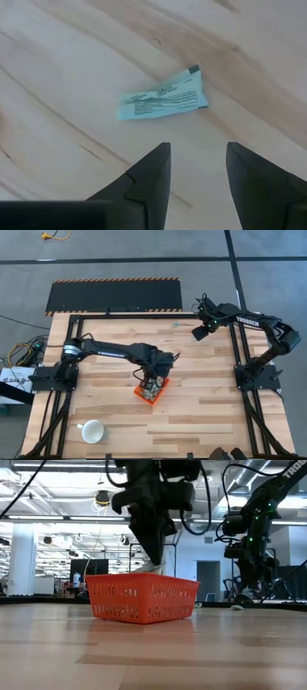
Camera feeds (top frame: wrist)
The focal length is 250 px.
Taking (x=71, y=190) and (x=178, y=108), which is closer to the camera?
(x=178, y=108)

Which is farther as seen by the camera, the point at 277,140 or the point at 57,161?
the point at 57,161

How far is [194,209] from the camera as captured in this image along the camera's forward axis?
0.586 feet

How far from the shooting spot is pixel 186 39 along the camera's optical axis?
0.163 meters

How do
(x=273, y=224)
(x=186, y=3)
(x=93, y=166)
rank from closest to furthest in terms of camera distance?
1. (x=273, y=224)
2. (x=186, y=3)
3. (x=93, y=166)

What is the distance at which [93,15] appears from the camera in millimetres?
169

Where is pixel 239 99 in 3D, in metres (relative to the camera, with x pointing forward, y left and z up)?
(0.164, -0.059, 0.011)

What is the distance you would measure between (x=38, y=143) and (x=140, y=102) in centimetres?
8.3

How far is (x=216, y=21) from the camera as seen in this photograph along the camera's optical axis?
0.159m

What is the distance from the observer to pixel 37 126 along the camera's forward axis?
18.5 cm

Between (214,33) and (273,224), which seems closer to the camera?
(273,224)

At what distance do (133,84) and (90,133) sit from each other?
0.153ft

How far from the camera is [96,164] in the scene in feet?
0.602

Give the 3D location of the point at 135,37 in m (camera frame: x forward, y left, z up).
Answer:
(0.168, 0.012, 0.053)

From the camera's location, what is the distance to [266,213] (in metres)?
0.068

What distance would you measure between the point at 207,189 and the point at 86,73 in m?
0.118

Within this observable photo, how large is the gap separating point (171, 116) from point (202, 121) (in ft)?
0.072

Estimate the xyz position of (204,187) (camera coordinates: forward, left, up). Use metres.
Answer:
(0.175, -0.037, -0.052)

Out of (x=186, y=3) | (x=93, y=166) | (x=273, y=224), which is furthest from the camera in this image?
(x=93, y=166)

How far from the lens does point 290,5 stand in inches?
5.96

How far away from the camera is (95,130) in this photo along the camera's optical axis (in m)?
0.180

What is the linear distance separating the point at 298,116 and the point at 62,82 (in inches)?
6.51

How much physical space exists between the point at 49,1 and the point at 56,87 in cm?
5.9
